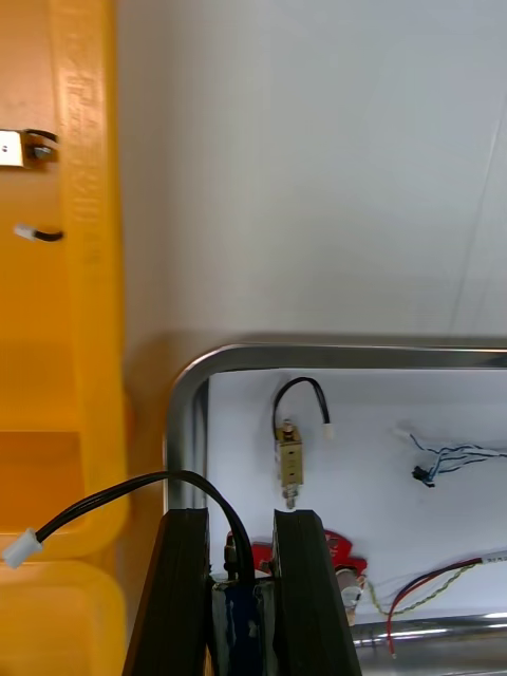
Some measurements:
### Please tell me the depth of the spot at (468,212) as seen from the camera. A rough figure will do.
approximately 22 centimeters

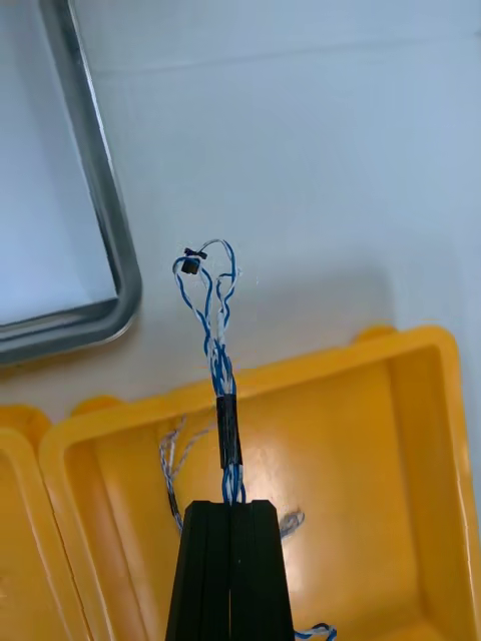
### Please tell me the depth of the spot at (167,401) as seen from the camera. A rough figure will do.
approximately 26 centimeters

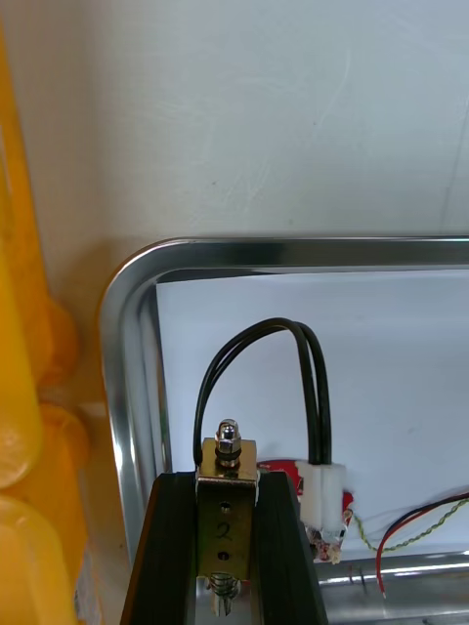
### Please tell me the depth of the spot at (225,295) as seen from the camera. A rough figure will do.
approximately 19 centimeters

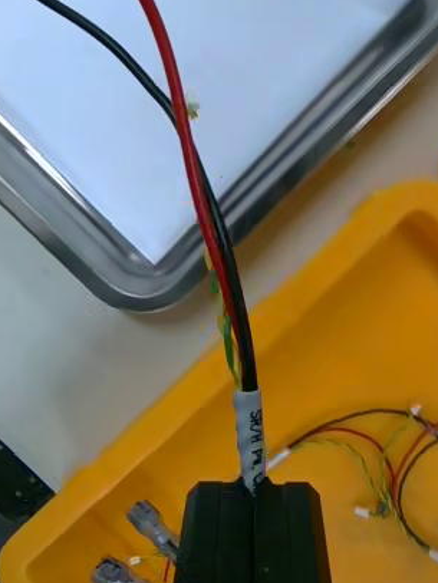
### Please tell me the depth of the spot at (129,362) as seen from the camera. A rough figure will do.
approximately 35 centimeters

